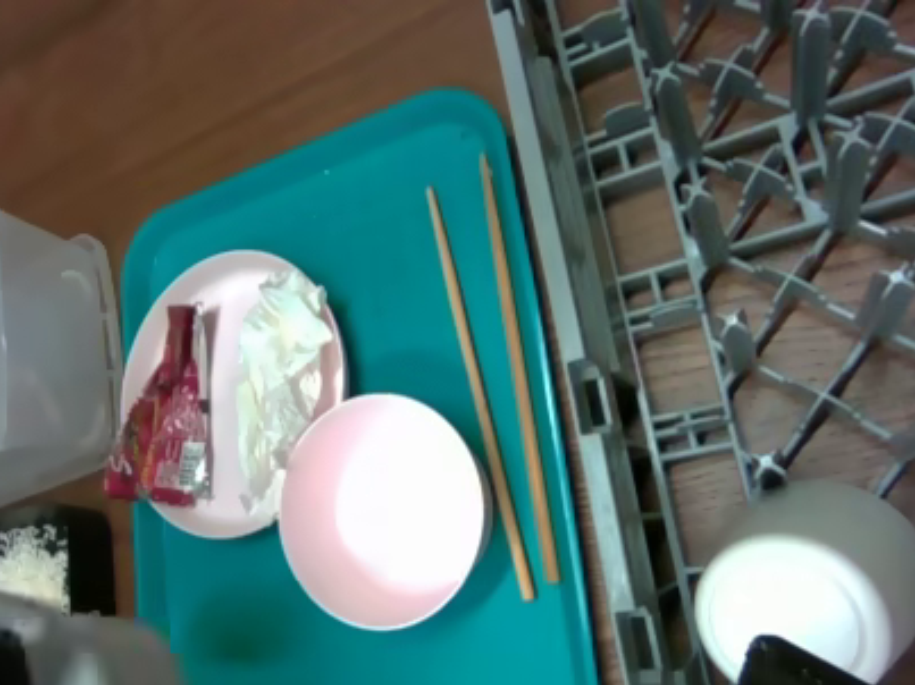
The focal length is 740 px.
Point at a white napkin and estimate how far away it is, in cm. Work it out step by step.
Location: (284, 327)
Edges: (254, 514), (297, 270)
Size in the image = sqrt((297 - 254)**2 + (514 - 270)**2) = 248 px
Actual size ~ 14.9 cm
Distance = focal length * actual size / size in the image = 740 * 14.9 / 248 = 44.5 cm
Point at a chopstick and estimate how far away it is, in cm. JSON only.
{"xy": [441, 237], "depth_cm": 42.5}
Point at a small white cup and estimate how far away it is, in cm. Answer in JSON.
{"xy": [820, 579], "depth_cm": 22.5}
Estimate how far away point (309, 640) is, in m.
0.442
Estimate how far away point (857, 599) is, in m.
0.220
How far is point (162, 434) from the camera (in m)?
0.493
